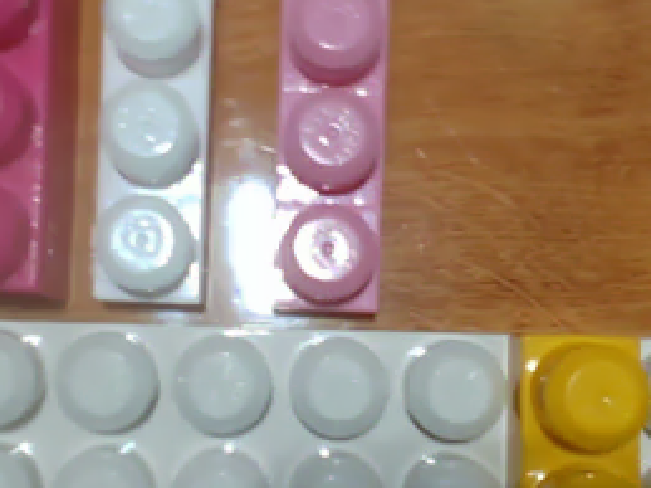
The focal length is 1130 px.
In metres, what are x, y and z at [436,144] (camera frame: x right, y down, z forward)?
(0.034, -0.030, 0.350)

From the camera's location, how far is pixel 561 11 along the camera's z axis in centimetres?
35.5

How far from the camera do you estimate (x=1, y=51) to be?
309 mm

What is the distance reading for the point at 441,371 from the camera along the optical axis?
0.307 metres

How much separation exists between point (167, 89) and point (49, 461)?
0.355 ft

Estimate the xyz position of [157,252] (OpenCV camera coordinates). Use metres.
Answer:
(-0.045, 0.002, 0.304)

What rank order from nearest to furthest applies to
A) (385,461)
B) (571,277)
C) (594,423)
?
(594,423), (385,461), (571,277)

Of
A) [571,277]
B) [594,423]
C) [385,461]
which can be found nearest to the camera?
[594,423]

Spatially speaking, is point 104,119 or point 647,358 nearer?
point 104,119

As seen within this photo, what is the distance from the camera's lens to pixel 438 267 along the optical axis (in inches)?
13.64

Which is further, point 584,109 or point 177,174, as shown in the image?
point 584,109

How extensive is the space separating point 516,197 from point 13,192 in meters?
0.149

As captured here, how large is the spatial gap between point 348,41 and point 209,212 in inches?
2.71

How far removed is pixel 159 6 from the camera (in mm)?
312

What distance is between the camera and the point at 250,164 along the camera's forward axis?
34.6 cm

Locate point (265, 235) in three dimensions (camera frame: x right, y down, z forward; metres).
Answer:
(-0.018, -0.003, 0.344)

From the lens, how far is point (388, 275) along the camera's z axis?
346mm

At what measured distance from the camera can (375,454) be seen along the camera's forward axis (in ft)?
1.036

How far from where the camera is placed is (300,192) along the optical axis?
32.3 cm

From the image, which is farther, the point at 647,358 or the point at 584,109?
the point at 584,109

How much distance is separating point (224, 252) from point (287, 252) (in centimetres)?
3.9

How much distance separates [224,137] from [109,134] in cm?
4.9

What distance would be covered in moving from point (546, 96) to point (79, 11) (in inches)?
5.65
